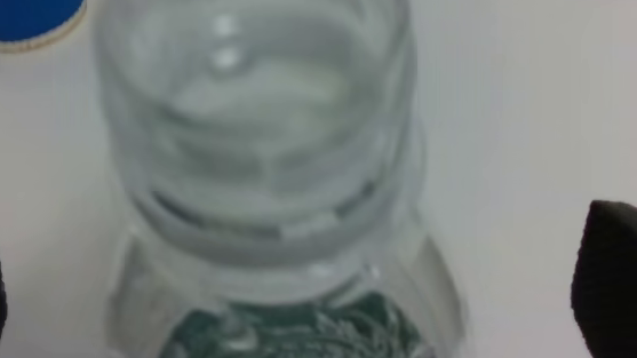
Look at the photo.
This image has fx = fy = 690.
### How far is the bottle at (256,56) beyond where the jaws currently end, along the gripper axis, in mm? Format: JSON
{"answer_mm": 216}

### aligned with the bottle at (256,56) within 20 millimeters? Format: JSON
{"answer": false}

